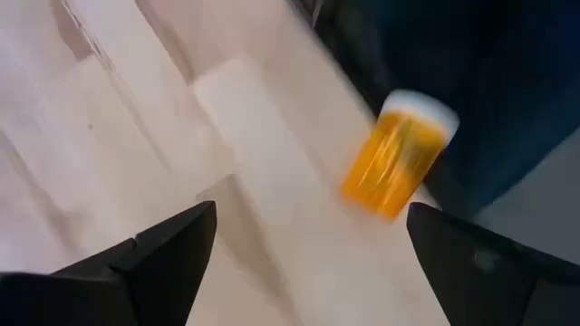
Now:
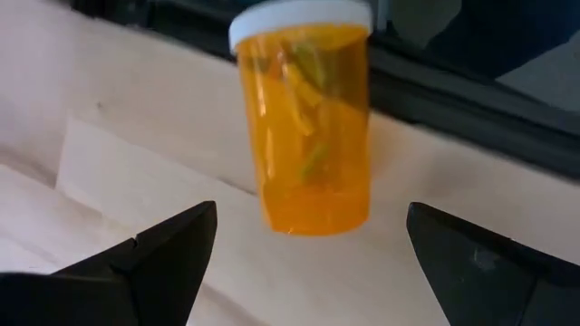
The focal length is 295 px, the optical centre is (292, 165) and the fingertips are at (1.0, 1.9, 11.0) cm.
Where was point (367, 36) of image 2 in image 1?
[442, 149]
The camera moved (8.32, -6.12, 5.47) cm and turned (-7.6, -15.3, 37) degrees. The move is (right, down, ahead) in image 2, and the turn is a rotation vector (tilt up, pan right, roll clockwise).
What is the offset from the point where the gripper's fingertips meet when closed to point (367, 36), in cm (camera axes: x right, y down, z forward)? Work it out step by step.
In image 1: (442, 149)
Lens distortion: small
Without the rotation = (442, 149) rotated by (7.6, 15.3, -37) degrees = (496, -32)
Parallax in x = 496 − 367 = 129 px
Pixels from centre = 496 − 292 = 204 px
Depth = (focal length × move right − pixels from centre × move ahead) ÷ parallax = (295 × 8.32 − 204 × 5.47) ÷ 129 = (2454.4 − 1115.88) ÷ 129 = 1338.52 ÷ 129 = 10.4 cm
Right of the camera = (x − centre x) × depth ÷ focal length = (367 − 292) × 10.4 ÷ 295 = 2.6 cm
Down from the camera = (y − centre y) × depth ÷ focal length = (36 − 165) × 10.4 ÷ 295 = -4.5 cm
From the fingertips = (right, down, depth) − fingertips = (2.6, -4.5, 10.4) − (1.0, 1.9, 11.0) = (1.6, -6.4, -0.6) cm
Would the fingertips close on that exact spot? no
